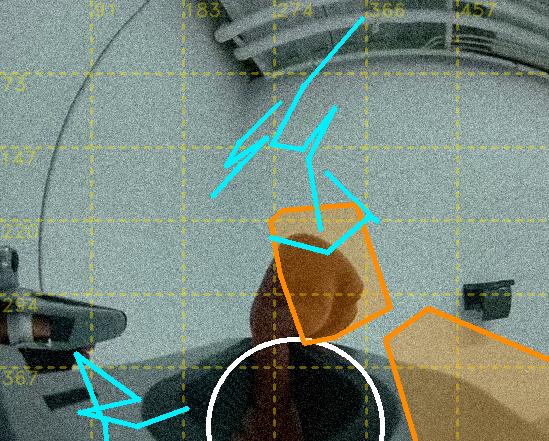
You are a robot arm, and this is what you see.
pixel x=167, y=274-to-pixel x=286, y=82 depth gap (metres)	0.59
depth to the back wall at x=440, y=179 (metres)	0.63
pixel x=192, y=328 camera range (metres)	0.63
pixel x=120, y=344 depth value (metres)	0.37
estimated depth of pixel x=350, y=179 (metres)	0.78
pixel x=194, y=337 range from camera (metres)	0.63
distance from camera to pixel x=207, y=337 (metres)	0.69
